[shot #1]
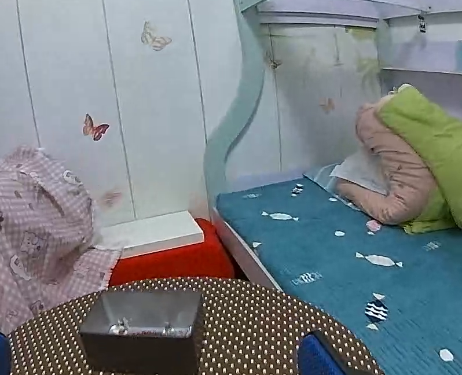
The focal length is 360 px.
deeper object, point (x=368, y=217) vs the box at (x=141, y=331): point (x=368, y=217)
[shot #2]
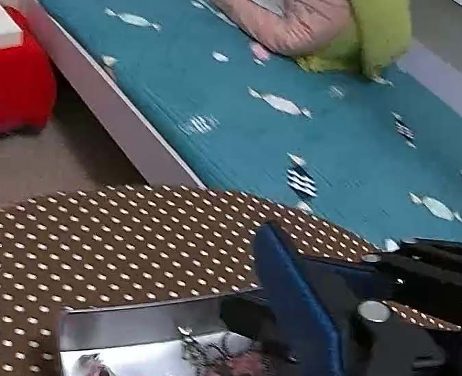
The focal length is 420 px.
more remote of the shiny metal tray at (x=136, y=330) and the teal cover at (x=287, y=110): the teal cover
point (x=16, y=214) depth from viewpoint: 0.29 m
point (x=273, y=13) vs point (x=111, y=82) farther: point (x=273, y=13)
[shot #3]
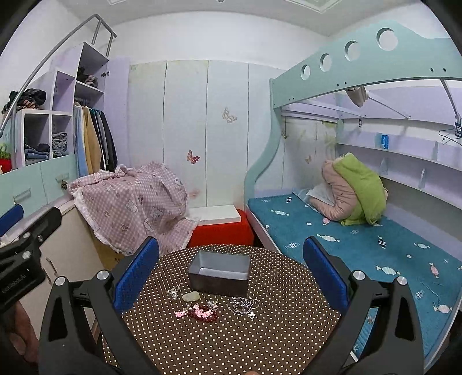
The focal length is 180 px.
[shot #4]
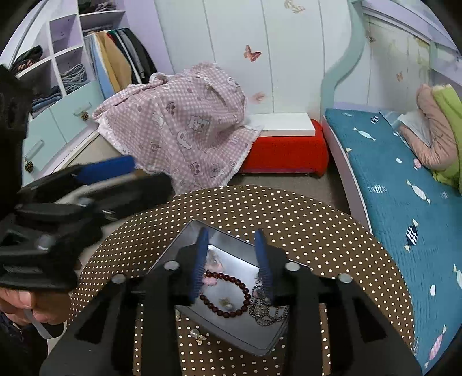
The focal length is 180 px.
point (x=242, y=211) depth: 0.28 m
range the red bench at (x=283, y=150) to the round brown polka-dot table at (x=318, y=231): 0.97 m
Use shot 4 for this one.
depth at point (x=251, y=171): 1.30 m
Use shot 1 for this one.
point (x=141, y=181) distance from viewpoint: 1.70 m
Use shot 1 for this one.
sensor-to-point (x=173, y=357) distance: 0.37 m
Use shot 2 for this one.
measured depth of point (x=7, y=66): 1.01 m
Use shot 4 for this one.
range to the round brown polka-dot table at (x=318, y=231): 0.23 m
